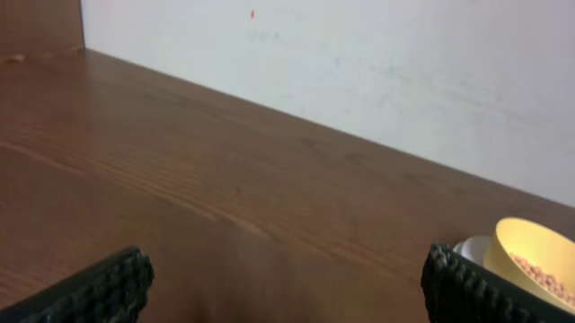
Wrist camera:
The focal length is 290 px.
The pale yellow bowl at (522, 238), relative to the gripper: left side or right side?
right
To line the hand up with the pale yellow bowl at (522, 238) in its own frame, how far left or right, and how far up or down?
The gripper should go 26.5 centimetres to the right and 15.0 centimetres down.
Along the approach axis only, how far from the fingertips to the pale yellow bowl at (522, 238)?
About 18.6 centimetres, forward only.
